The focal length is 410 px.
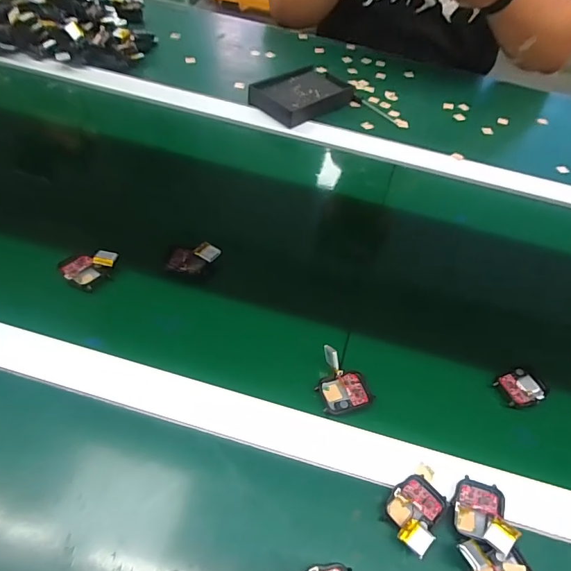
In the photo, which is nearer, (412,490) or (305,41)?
(412,490)

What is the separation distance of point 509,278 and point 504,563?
0.890 metres

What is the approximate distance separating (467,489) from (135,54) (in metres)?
0.743

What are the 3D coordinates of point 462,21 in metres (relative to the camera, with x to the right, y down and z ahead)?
(0.315, -0.445, 0.817)

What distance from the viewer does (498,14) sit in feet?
2.447

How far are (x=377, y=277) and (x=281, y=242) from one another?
10.67 inches

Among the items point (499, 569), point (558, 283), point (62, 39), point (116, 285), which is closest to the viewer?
point (499, 569)

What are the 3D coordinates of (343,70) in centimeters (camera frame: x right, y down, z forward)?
(10.1, -34.2, 76.6)

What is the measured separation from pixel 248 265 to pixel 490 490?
2.583 feet

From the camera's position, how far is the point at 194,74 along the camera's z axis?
729mm

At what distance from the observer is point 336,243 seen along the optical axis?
1.044m

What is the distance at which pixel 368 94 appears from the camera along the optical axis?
0.721 m

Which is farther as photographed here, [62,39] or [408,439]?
[62,39]

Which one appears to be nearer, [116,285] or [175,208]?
[116,285]

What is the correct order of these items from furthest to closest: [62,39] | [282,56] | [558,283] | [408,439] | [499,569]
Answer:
[558,283] > [282,56] > [62,39] > [408,439] > [499,569]

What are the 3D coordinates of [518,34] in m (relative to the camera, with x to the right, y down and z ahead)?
(0.391, -0.400, 0.766)

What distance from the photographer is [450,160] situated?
0.618 metres

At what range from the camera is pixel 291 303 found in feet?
3.454

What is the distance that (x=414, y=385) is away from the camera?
0.354 m

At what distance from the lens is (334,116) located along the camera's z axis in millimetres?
667

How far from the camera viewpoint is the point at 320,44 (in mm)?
832

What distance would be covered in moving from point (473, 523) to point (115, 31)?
0.797m

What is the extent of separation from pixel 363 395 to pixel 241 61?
0.626 metres
